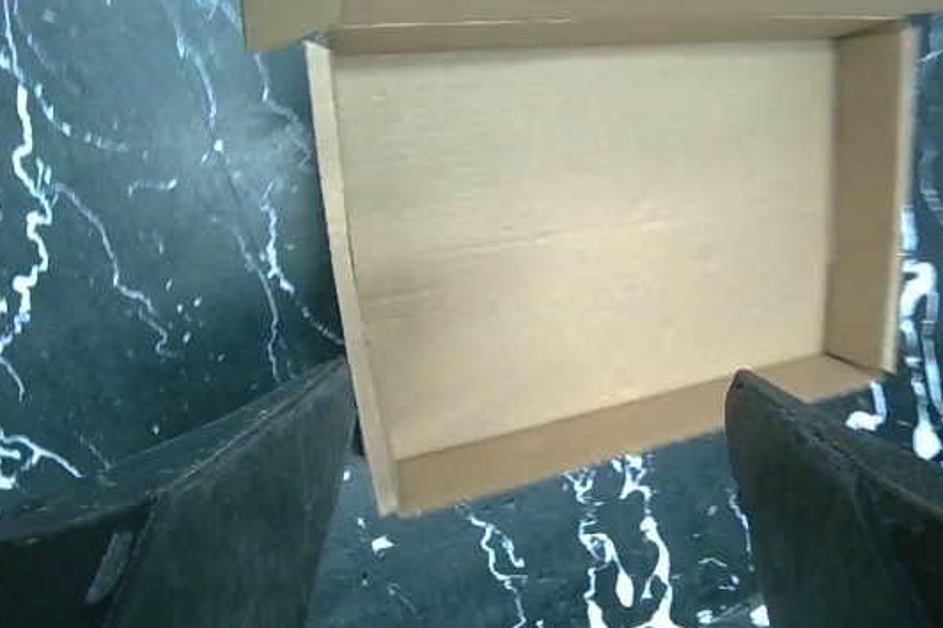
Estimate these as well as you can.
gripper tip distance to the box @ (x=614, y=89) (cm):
12.8
